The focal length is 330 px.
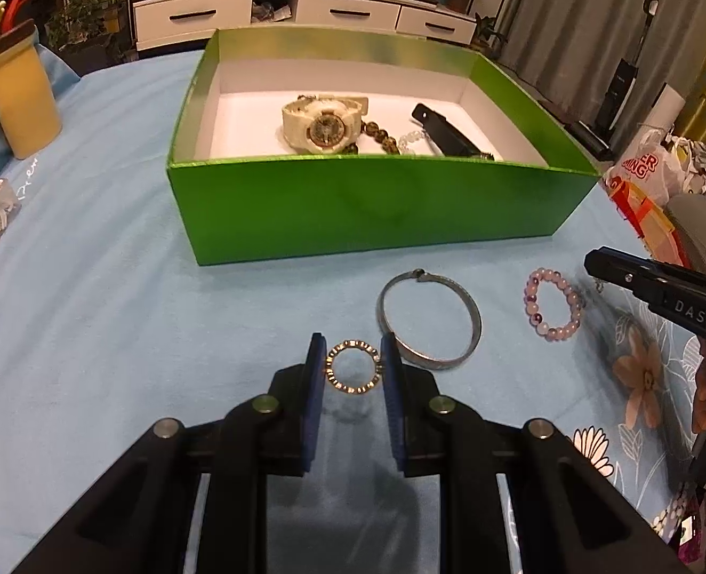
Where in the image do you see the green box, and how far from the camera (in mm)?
(367, 208), 162 mm

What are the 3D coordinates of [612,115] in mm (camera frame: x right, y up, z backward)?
(1546, 964, -1271)

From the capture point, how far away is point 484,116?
295mm

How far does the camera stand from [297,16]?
1.246 metres

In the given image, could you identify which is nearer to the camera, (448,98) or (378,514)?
(378,514)

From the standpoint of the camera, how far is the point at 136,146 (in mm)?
209

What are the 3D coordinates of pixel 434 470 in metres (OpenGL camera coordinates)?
(0.019, -0.044, -0.067)

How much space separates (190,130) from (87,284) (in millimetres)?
108

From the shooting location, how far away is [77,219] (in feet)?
0.540

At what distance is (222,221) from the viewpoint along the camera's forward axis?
0.144 metres

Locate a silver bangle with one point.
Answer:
(476, 323)

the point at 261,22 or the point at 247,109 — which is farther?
the point at 261,22

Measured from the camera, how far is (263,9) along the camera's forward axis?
1.184 m

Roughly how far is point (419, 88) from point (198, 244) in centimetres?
28.8

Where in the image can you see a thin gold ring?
(350, 389)

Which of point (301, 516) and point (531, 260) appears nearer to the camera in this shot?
point (301, 516)

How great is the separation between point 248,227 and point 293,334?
0.057 meters

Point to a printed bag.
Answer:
(640, 170)

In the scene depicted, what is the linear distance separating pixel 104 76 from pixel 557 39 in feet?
8.523

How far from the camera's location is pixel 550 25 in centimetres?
145.5

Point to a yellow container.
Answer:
(26, 97)

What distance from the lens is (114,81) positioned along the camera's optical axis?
0.855 feet

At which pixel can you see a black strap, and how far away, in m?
(442, 132), 0.252 m
